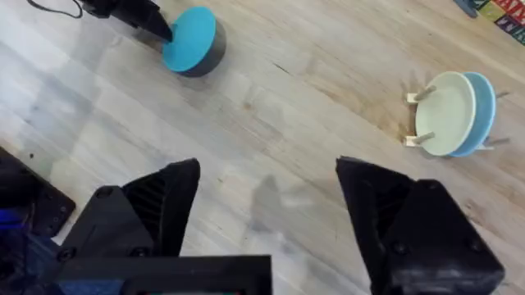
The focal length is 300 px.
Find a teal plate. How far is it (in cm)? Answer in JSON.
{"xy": [188, 37], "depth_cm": 48.9}
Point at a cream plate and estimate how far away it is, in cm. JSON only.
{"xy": [444, 111], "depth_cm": 40.6}
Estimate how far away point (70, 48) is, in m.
0.53
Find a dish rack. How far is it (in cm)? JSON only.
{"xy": [420, 97], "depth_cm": 45.4}
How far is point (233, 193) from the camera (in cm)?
48.6
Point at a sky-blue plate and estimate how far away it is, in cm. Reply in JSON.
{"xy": [486, 103], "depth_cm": 36.3}
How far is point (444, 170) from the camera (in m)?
0.47
